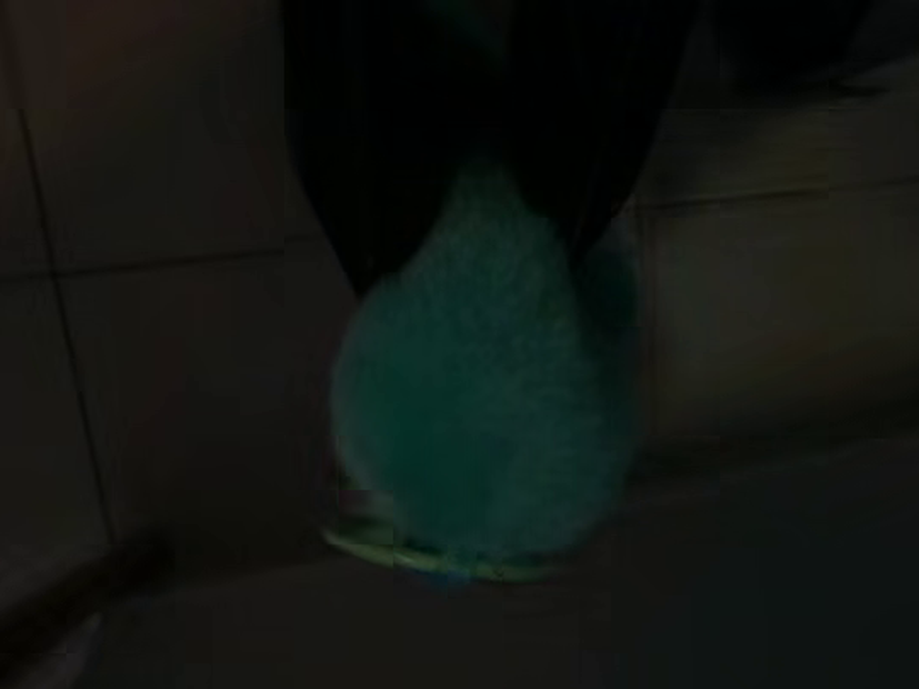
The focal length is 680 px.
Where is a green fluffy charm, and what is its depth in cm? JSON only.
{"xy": [485, 373], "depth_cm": 8.3}
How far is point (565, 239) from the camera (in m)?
0.079
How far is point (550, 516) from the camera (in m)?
0.085
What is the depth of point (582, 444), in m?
0.082
